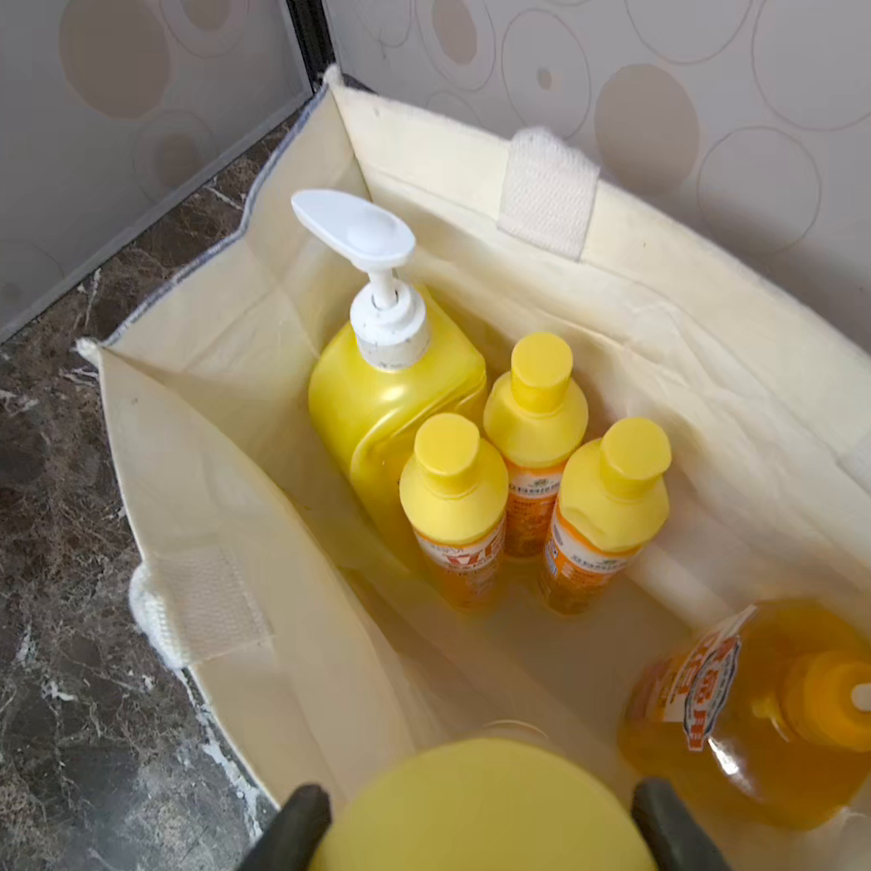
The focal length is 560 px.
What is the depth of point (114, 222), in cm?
63.2
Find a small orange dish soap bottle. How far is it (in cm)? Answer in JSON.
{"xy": [762, 717], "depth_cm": 23.5}
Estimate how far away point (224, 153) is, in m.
0.69
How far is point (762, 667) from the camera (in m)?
0.24
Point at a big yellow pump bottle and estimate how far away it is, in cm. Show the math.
Location: (397, 371)
Edges: (307, 397), (450, 317)
Size in pixels = √((450 − 307)² + (397 − 317)²) = 164 px
Actual size ≈ 8.5 cm
Distance from the camera = focal length × actual size ÷ size in pixels = 560 × 8.5 ÷ 164 = 29.0 cm
